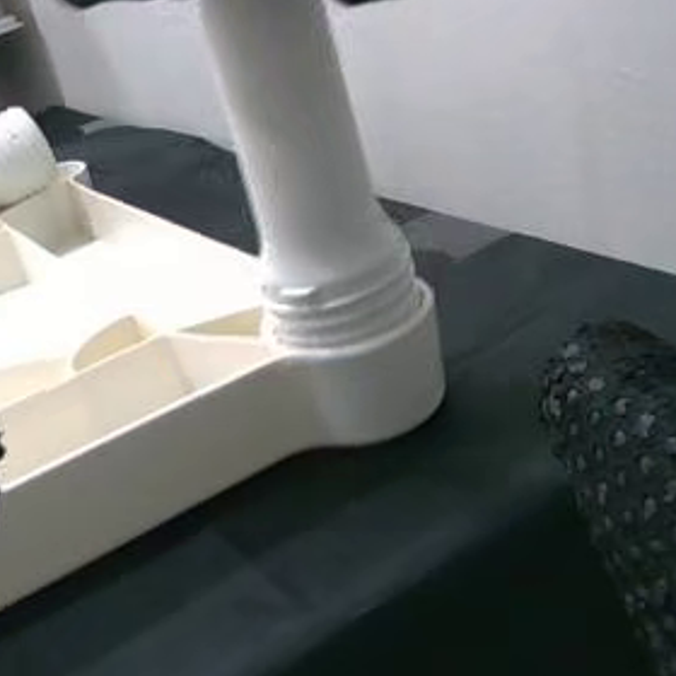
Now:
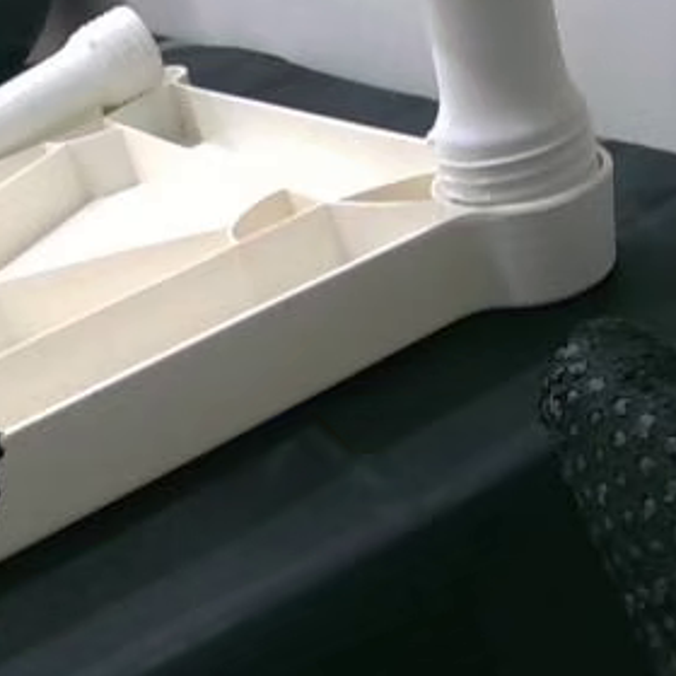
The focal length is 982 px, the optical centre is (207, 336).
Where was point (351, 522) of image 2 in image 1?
[242, 635]
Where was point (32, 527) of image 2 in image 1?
out of view
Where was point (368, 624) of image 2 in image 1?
out of view
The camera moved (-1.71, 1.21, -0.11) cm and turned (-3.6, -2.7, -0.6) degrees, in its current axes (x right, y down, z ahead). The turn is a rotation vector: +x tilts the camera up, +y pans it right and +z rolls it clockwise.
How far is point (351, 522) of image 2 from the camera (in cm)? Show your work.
Same point in image 1: (242, 635)
Lens distortion: small
With the camera's turn undone = (242, 635) rotated by (3.6, 2.7, 0.6) degrees = (285, 570)
Shift in x = 285 − 351 = -66 px
Pixels from centre = 285 − 207 = 78 px
Depth = (focal length × move right − pixels from centre × move ahead) / shift = (982 × (-1.71) − 78 × (-0.11)) / (-66) = (-1679.22 − (-8.58)) / (-66) = -1670.64 / (-66) = 25.3 cm
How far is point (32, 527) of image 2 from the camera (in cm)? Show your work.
Same point in image 1: out of view, so can't triangulate
Depth ≈ 28.2 cm
